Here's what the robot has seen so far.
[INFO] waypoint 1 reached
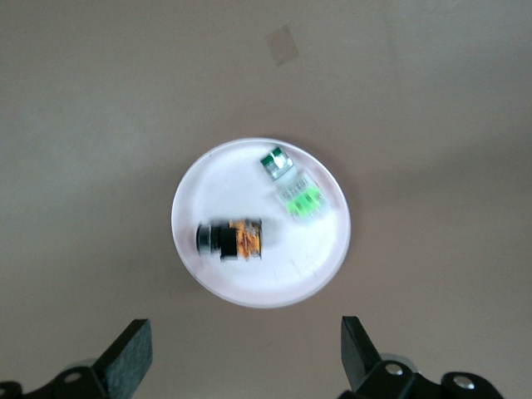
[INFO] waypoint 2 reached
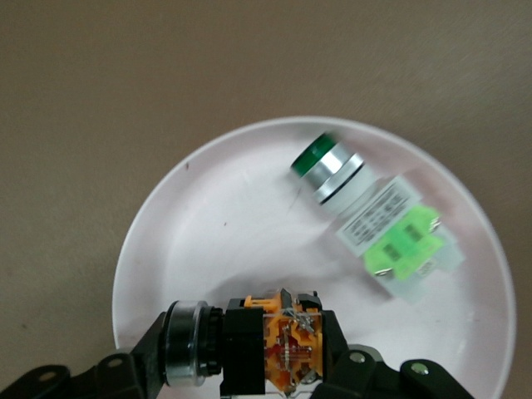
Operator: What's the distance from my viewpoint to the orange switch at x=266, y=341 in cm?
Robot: 12.8
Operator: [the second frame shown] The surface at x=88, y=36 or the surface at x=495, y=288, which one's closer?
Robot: surface at x=495, y=288
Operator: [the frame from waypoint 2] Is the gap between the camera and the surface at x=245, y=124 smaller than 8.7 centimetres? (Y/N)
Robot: N
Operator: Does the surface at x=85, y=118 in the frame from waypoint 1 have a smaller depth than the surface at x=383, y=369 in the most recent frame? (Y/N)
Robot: N
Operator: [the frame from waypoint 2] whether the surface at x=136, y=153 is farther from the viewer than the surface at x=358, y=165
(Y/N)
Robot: Y
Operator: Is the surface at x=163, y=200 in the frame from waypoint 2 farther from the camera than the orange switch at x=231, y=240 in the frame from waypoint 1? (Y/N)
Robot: N
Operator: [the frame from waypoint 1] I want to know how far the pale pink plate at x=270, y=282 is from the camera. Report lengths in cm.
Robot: 36.8
